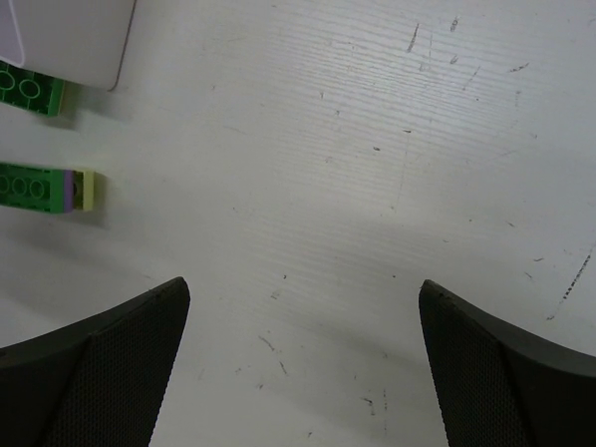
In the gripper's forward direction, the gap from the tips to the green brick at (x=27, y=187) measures 126 millimetres.
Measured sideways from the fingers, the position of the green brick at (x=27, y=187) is 206 millimetres left.
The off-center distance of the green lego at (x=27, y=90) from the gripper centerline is 215 millimetres left.
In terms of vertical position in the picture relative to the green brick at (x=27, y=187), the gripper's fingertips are further down.
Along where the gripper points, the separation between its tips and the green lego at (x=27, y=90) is 191 millimetres.
